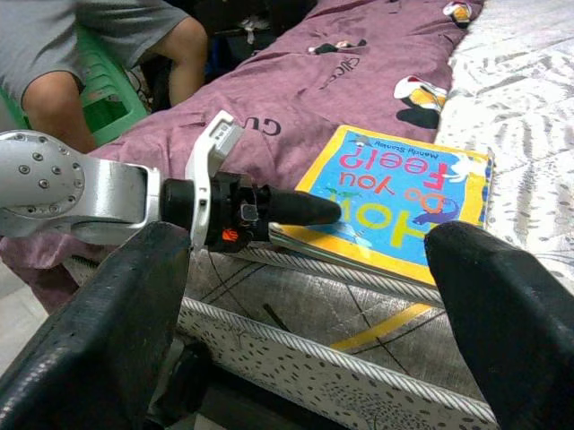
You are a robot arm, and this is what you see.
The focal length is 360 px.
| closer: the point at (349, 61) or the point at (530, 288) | the point at (530, 288) |
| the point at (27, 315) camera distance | 926 mm |
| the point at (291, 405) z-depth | 431 mm |
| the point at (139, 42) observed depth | 1011 mm |
